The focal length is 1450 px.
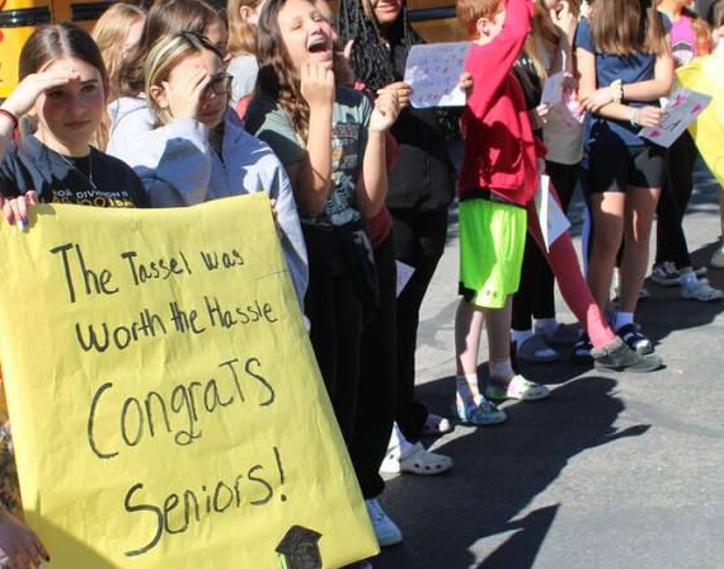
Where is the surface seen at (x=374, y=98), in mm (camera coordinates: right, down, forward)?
(39, -597, 4662)

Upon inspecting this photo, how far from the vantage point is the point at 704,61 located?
750 centimetres

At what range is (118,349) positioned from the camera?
3.06 m

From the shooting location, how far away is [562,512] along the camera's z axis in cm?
487

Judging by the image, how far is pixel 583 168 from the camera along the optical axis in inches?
265

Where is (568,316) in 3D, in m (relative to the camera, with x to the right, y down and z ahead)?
(1.07, 0.17, 7.50)

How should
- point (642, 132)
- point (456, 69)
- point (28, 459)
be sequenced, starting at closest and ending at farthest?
1. point (28, 459)
2. point (456, 69)
3. point (642, 132)

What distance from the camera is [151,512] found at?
119 inches

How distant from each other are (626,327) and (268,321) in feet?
11.9

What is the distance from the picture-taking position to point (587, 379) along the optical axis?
6.43 metres

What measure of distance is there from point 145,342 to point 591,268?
12.7 feet

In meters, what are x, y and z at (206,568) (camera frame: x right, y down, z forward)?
(-0.33, 0.60, 3.08)

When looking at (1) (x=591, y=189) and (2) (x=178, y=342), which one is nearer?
(2) (x=178, y=342)

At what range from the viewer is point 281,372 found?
132 inches

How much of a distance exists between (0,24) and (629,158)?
4.50 m

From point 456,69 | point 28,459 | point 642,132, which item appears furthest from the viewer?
point 642,132

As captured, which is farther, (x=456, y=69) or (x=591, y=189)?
(x=591, y=189)

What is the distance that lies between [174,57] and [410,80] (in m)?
1.41

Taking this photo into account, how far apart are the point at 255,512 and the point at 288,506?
0.09 metres

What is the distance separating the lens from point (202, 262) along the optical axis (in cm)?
328

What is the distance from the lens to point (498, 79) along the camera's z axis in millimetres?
5536

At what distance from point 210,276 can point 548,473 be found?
234cm

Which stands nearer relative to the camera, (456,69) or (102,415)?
(102,415)
